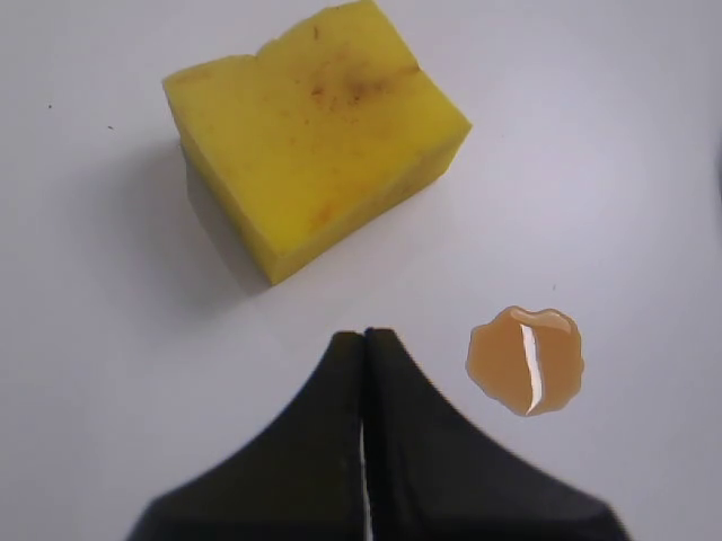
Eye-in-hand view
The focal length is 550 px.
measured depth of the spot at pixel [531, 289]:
33 cm
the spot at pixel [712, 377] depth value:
33 cm
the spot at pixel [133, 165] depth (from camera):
31 cm
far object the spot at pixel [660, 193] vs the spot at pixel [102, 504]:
the spot at pixel [660, 193]
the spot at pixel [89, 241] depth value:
30 cm
